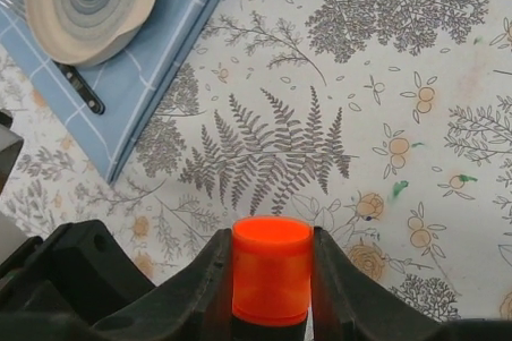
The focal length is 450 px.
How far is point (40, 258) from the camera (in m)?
0.16
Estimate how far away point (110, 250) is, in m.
0.18
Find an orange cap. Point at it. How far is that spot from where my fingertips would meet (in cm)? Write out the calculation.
Where the fingertips would meet: pixel (274, 242), depth ≈ 14.9 cm
Orange cap: pixel (272, 245), depth ≈ 13.5 cm
Forward = object depth - fingertip depth = 13.5 - 14.9 = -1.4 cm
Right of the fingertips ≈ -0.1 cm
Down from the fingertips ≈ -0.1 cm
Distance = sqrt(forward^2 + right^2 + down^2) = sqrt((-1.4)^2 + (-0.1)^2 + (-0.1)^2) = 1.4 cm
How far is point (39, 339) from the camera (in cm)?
3.4
